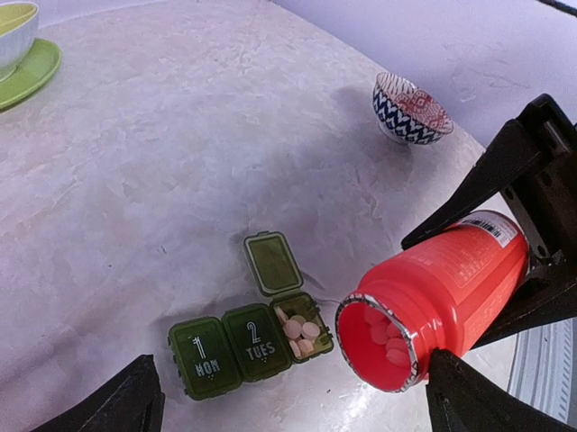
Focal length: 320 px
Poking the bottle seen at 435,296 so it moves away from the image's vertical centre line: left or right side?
left
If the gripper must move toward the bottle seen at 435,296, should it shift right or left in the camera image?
right
